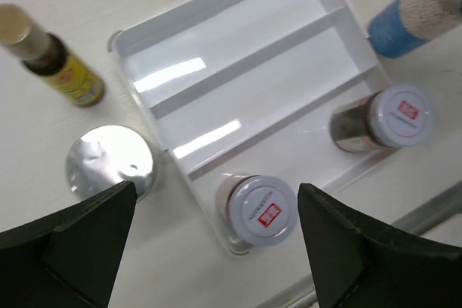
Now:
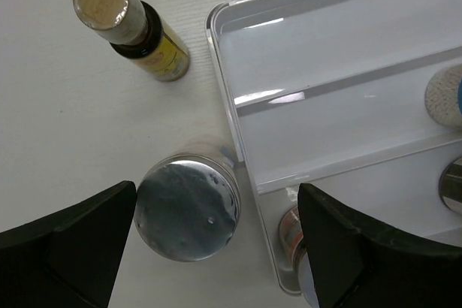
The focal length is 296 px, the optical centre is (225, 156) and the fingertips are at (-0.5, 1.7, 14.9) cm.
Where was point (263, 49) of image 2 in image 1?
[164, 62]
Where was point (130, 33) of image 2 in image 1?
[34, 50]
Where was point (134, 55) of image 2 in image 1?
[44, 73]
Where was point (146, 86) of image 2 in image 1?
[71, 115]
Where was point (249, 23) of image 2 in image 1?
[147, 45]
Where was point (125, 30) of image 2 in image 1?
[30, 45]
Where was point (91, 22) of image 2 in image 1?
out of view
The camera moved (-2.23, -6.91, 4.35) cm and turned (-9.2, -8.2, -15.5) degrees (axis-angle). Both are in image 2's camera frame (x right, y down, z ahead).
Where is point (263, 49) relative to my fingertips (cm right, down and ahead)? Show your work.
Match in image 1: (164, 62)
Lens distortion: small
Without the rotation = (164, 62) rotated by (9.2, 8.2, 15.5) degrees = (239, 0)
Disparity in y = 0 − 49 = -49 px
Pixels from centre = 0 − 156 = -156 px
Depth = (focal length × move down − pixels from centre × move ahead) / disparity = (296 × (-6.91) − (-156) × 4.35) / (-49) = (-2045.36 − (-678.6)) / (-49) = -1366.76 / (-49) = 27.9 cm
Right of the camera = (x − centre x) × depth / focal length = (263 − 225) × 27.9 / 296 = 3.6 cm
Down from the camera = (y − centre y) × depth / focal length = (49 − 156) × 27.9 / 296 = -10.1 cm
From the fingertips = (right, down, depth) − fingertips = (3.6, -10.1, 27.9) − (-0.5, 1.7, 14.9) = (4.1, -11.8, 13.0) cm
Between the fingers? no
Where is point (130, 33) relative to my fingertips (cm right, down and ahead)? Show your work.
Match in image 1: (34, 50)
Lens distortion: small
Without the rotation = (34, 50) rotated by (9.2, 8.2, 15.5) degrees = (117, -40)
Disparity in y = -40 − 33 = -73 px
Pixels from centre = -40 − 156 = -196 px
Depth = (focal length × move down − pixels from centre × move ahead) / disparity = (296 × (-6.91) − (-196) × 4.35) / (-73) = (-2045.36 − (-852.6)) / (-73) = -1192.76 / (-73) = 16.3 cm
Right of the camera = (x − centre x) × depth / focal length = (130 − 225) × 16.3 / 296 = -5.2 cm
Down from the camera = (y − centre y) × depth / focal length = (33 − 156) × 16.3 / 296 = -6.8 cm
From the fingertips = (right, down, depth) − fingertips = (-5.2, -6.8, 16.3) − (-0.5, 1.7, 14.9) = (-4.7, -8.5, 1.4) cm
Between the fingers? no
